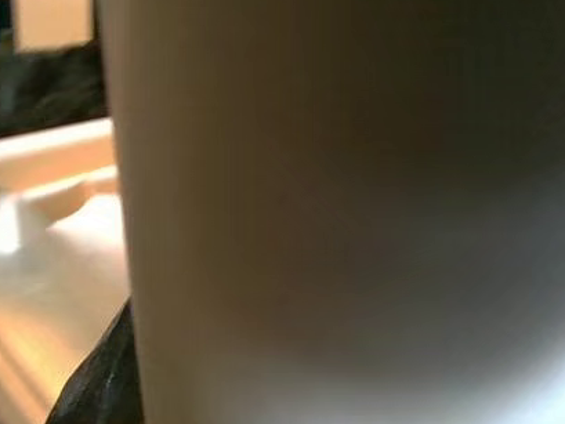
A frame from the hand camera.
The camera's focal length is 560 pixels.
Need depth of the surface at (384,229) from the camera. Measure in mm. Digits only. 49
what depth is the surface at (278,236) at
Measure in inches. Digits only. 2.0
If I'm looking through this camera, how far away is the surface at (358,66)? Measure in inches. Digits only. 1.8
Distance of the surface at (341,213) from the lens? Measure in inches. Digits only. 1.9
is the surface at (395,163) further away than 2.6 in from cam Nope
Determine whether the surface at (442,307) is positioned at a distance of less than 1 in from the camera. Nope
